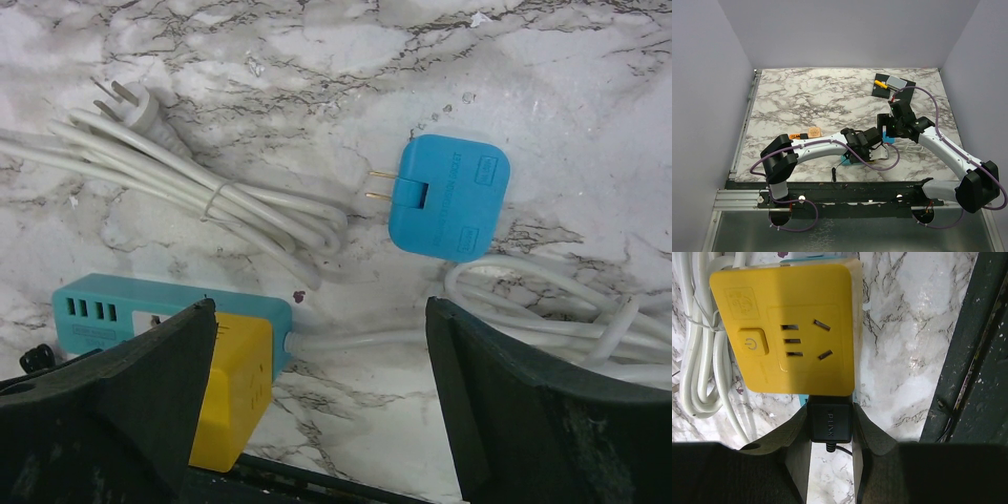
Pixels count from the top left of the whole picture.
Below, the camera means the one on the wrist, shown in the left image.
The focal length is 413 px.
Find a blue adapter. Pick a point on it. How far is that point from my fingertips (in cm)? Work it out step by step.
Where the fingertips would meet: at (323, 309), depth: about 14.9 cm
Blue adapter: at (447, 200), depth: about 22.0 cm
Forward = object depth - fingertip depth = 22.0 - 14.9 = 7.1 cm
Right of the fingertips: about 6.4 cm
Down from the fingertips: about -4.9 cm
Distance = sqrt(forward^2 + right^2 + down^2) = sqrt(7.1^2 + 6.4^2 + (-4.9)^2) = 10.7 cm
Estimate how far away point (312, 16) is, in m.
0.223
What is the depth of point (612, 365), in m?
0.213
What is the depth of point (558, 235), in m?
0.230
